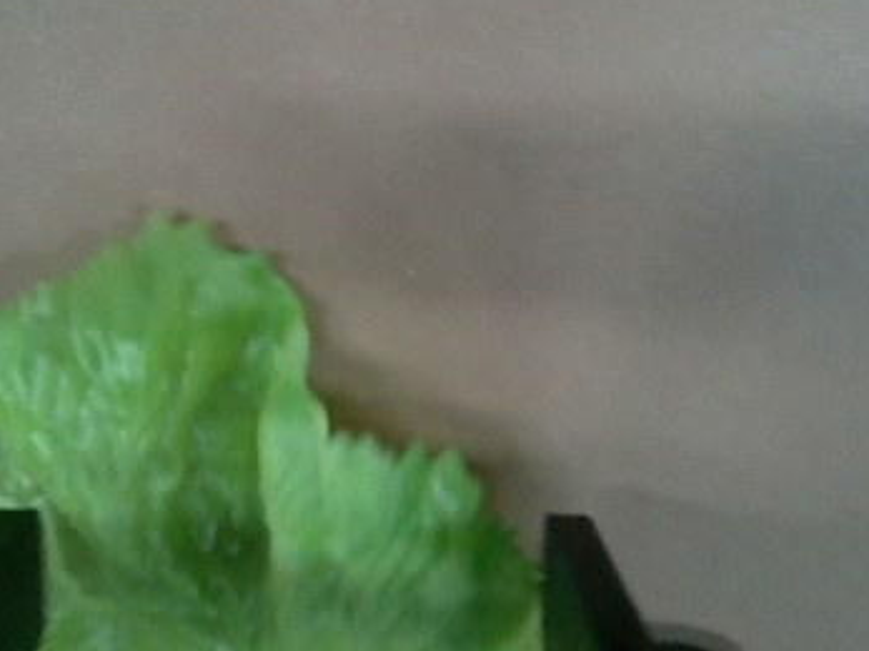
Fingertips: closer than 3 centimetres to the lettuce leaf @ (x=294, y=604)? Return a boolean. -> True
